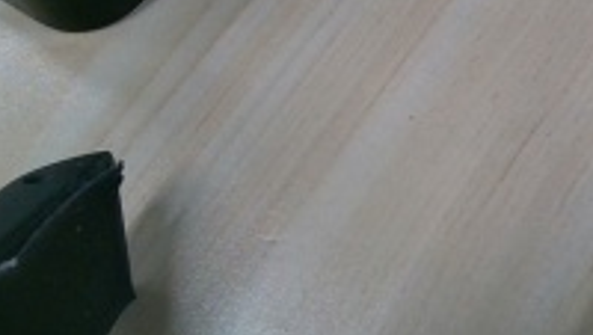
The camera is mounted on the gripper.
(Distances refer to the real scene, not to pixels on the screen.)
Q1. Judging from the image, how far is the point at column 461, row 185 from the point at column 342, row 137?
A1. about 2.1 centimeters

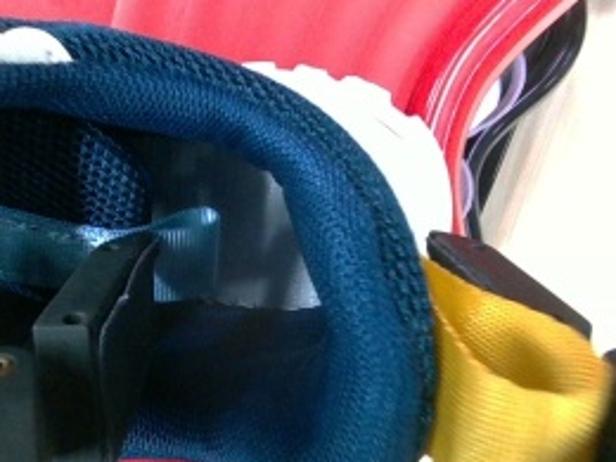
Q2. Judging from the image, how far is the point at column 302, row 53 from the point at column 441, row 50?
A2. about 4.2 centimeters

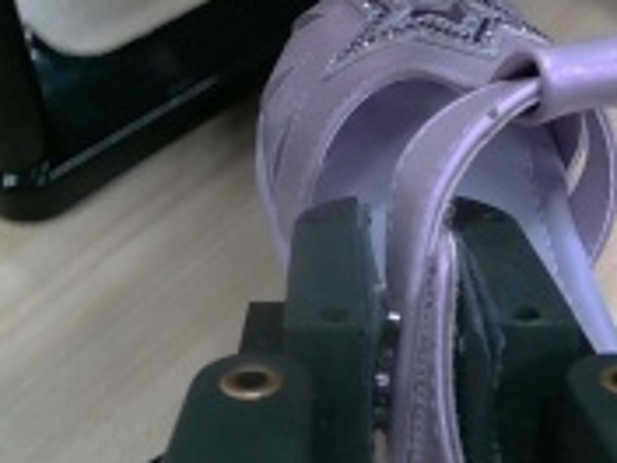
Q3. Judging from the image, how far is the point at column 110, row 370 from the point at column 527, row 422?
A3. about 11.0 centimeters

